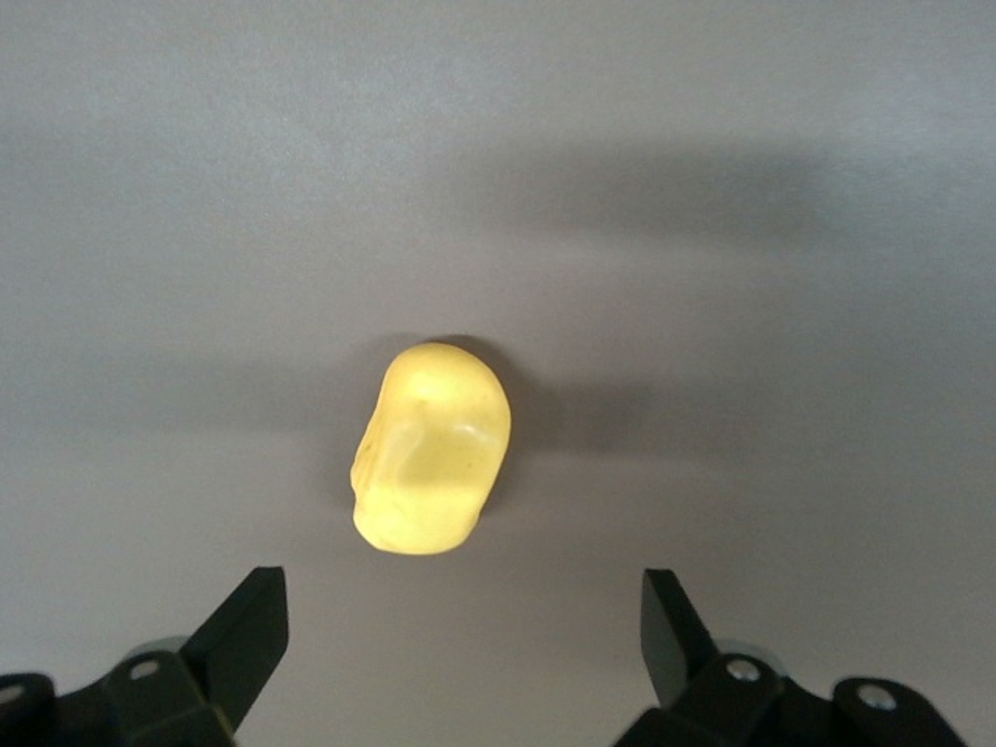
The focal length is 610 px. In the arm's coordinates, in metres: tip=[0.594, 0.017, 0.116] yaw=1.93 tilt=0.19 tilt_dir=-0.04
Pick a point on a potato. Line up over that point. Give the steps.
Potato: at (431, 452)
Where the gripper would land: (488, 497)
Offset right in the image ≈ -0.020 m
Offset up in the image ≈ 0.021 m
Image right, in the arm's axes = (cos(yaw), sin(yaw)) = (cos(1.93), sin(1.93)) = (-0.352, 0.936)
Image up, in the arm's axes = (-sin(yaw), cos(yaw)) = (-0.936, -0.352)
Move = offset right × image right + offset up × image up = -0.020 × (-0.352, 0.936) + 0.021 × (-0.936, -0.352) = (-0.013, -0.026) m
Target = tip + move = (0.594, 0.017) + (-0.013, -0.026) = (0.581, -0.009) m
Distance to move = √((-0.013)² + (-0.026)²) = 0.029 m
Lined up before moving (within 0.02 m)? 0.029 ≥ 0.02, so no
